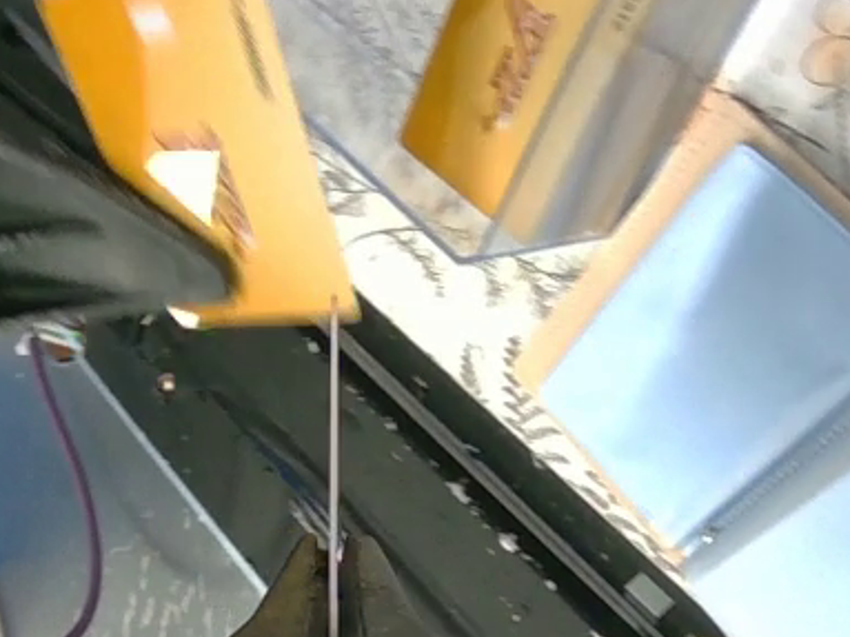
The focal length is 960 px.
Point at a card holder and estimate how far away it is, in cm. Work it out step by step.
Position in the image: (755, 320)
Opposite edges: (616, 481), (842, 227)
Apparent size = sqrt((842 - 616)^2 + (481 - 227)^2) = 340 px
True size: about 9.3 cm
Distance = focal length * true size / apparent size = 960 * 9.3 / 340 = 26.3 cm
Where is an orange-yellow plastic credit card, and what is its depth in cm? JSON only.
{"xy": [160, 32], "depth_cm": 20.2}
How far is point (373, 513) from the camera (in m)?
0.380
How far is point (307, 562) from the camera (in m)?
0.130
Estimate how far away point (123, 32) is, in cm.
20.4
